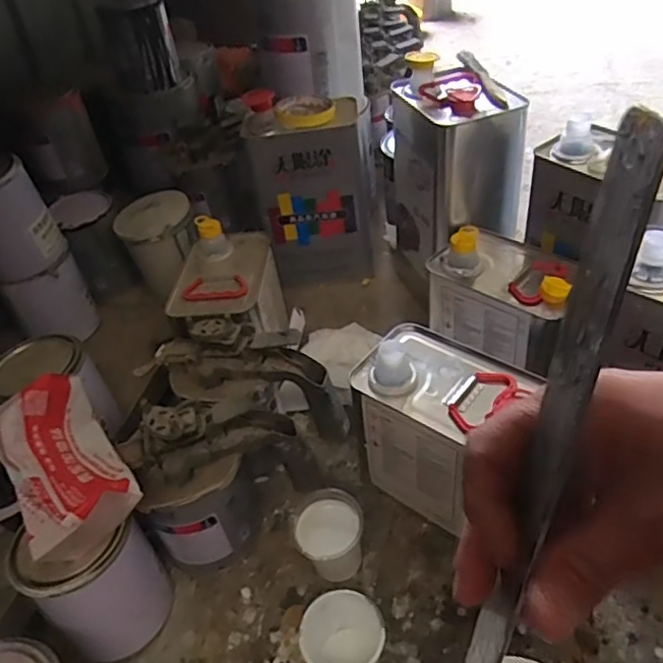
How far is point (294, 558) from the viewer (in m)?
0.623

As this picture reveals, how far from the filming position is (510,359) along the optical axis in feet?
2.220

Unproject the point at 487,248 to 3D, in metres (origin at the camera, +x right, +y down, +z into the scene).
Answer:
(0.190, -0.101, 0.730)

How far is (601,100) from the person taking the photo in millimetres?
1366

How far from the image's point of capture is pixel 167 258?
0.847 meters

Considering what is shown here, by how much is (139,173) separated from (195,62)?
269 mm

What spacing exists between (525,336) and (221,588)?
0.415 meters

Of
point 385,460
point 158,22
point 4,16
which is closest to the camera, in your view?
point 385,460

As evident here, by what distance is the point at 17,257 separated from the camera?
76.0cm

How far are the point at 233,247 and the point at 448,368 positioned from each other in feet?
1.181

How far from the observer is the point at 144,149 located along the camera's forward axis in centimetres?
105.2

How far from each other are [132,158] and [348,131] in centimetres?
47.7

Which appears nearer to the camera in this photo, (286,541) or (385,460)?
(385,460)

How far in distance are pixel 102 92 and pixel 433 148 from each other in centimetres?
58.7

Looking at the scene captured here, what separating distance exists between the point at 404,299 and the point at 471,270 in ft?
0.833

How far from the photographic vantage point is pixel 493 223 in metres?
0.797

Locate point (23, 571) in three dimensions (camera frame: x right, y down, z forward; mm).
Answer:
(-255, 199, 497)

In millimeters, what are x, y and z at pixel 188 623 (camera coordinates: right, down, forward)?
(-139, 284, 584)

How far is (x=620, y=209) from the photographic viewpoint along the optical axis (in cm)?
14.7

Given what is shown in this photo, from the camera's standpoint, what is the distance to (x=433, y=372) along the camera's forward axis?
588mm

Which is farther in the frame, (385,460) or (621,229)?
(385,460)

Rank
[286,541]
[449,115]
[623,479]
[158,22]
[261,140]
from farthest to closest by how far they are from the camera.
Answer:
[158,22]
[261,140]
[449,115]
[286,541]
[623,479]

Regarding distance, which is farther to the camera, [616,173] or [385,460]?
[385,460]
